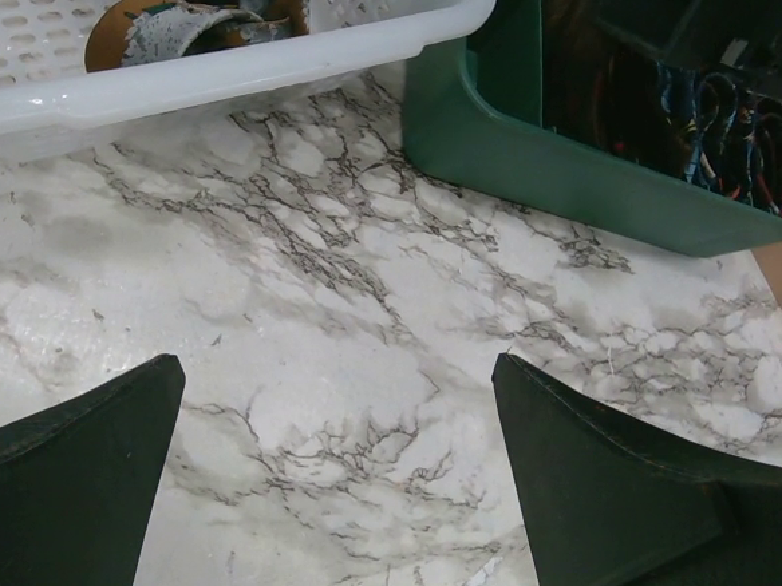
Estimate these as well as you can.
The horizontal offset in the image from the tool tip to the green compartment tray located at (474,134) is 7 centimeters to the right.
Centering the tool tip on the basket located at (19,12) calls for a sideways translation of 16 centimeters to the left.
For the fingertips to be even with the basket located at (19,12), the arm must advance 19 centimeters.
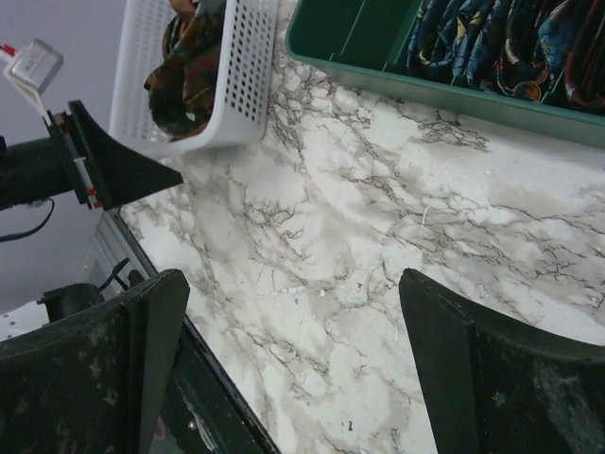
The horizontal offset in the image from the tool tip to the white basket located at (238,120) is 7 centimeters to the left.
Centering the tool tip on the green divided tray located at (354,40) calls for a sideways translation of 5 centimeters to the right.
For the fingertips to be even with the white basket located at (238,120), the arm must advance 29 centimeters.
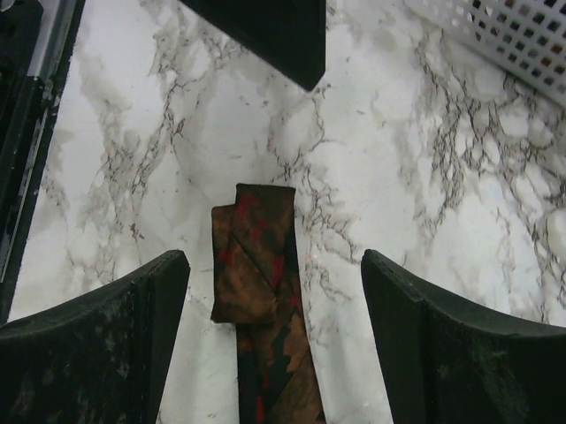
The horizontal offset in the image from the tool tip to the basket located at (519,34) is 17 centimeters to the right.
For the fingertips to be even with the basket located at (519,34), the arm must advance 17 centimeters.
